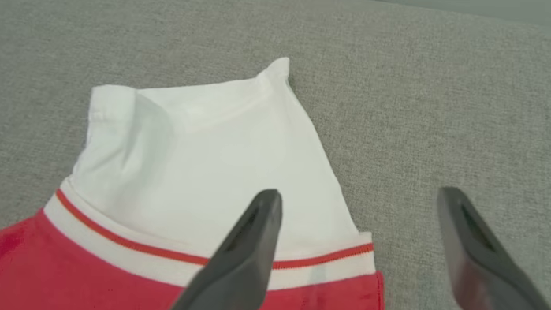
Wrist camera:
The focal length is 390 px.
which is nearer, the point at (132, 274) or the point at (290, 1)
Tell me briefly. The point at (132, 274) is nearer the lens.
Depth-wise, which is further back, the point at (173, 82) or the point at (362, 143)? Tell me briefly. The point at (173, 82) is the more distant one.
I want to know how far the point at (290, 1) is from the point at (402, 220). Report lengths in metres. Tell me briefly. My estimate is 0.188 metres.
